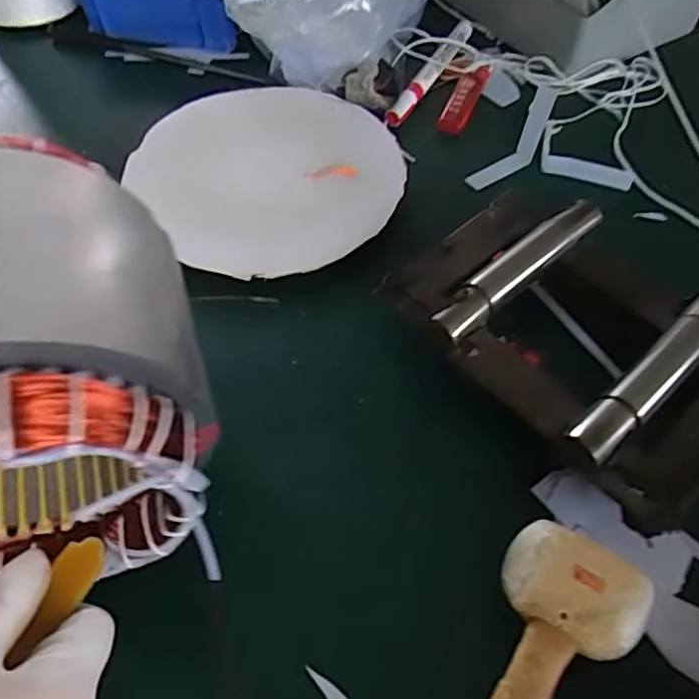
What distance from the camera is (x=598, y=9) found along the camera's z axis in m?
0.487

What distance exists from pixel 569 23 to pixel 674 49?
14.2cm

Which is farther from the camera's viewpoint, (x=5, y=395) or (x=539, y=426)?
(x=539, y=426)

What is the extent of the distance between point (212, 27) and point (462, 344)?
1.244 feet

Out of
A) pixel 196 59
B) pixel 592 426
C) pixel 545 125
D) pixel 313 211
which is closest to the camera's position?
pixel 592 426

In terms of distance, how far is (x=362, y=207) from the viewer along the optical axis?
1.421ft

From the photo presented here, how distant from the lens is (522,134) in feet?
1.592

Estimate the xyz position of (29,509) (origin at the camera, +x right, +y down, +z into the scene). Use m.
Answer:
(-0.148, 0.074, 0.294)

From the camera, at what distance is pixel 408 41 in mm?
542

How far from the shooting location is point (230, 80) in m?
0.528

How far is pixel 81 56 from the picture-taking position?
592 millimetres

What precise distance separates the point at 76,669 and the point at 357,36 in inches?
17.01

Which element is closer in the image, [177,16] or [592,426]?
[592,426]

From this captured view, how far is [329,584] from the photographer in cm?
31.3

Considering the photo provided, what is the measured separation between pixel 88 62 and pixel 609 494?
0.571 meters

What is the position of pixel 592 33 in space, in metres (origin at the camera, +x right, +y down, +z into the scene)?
(0.190, -0.246, 0.498)

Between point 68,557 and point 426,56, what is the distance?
0.459 m

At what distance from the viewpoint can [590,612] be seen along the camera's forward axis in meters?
0.265

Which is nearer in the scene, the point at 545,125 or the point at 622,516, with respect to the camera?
the point at 622,516

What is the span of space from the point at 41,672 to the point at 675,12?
0.636 meters

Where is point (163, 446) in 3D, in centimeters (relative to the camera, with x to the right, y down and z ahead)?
(-6.7, 3.5, 23.0)

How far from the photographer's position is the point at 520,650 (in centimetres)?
27.0

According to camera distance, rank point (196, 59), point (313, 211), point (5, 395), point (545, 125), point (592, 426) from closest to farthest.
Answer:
point (5, 395), point (592, 426), point (313, 211), point (545, 125), point (196, 59)
